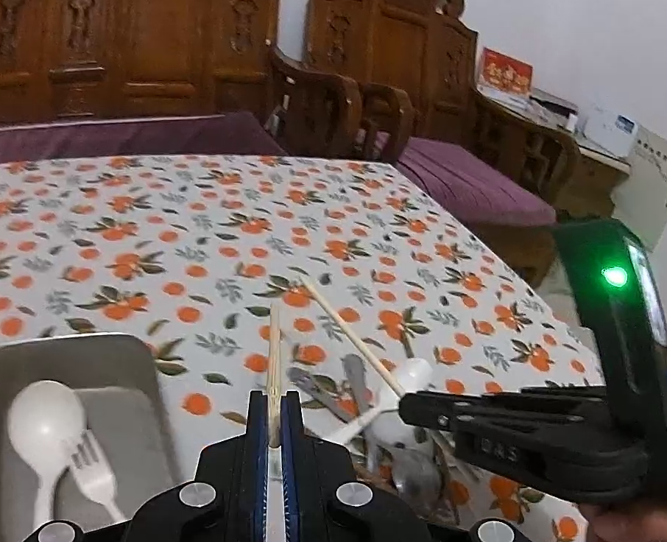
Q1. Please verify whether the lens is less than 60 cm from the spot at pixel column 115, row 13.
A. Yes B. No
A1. B

